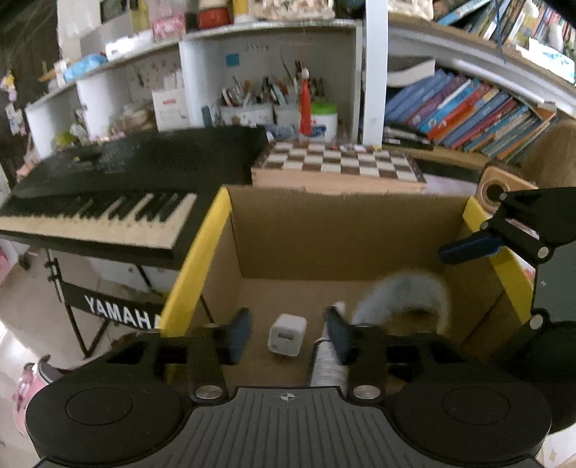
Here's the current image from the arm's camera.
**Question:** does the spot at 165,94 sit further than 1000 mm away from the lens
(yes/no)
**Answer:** no

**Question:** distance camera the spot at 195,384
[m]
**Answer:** Estimated at 0.062 m.

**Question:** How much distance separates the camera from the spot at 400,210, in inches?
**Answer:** It's roughly 8.8 in from the lens.

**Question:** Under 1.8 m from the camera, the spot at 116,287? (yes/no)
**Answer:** yes

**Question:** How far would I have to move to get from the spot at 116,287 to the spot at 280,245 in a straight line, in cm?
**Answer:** It's about 114.1 cm.

